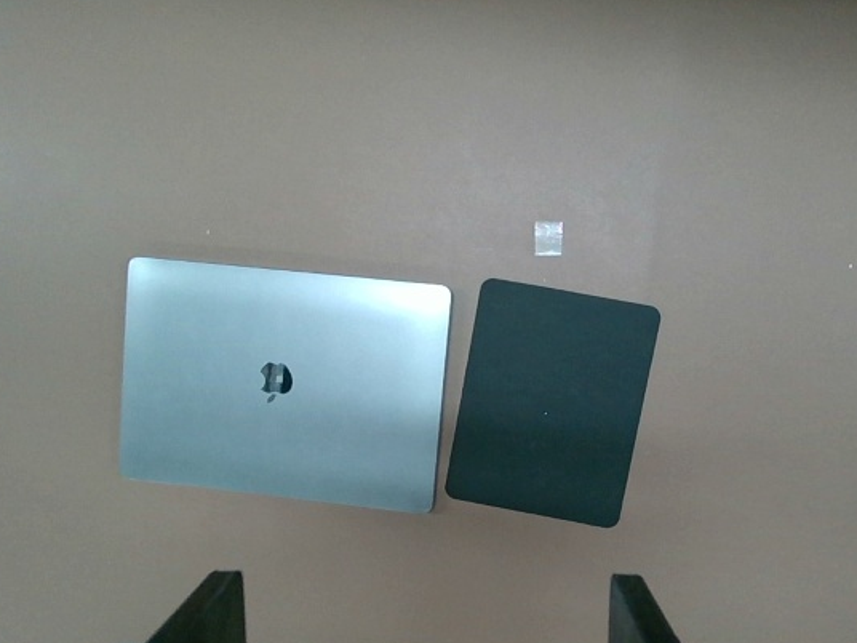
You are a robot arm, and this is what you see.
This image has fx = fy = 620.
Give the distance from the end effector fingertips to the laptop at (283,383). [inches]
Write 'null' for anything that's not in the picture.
17.1

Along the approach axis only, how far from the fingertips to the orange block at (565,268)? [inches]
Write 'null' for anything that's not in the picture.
null

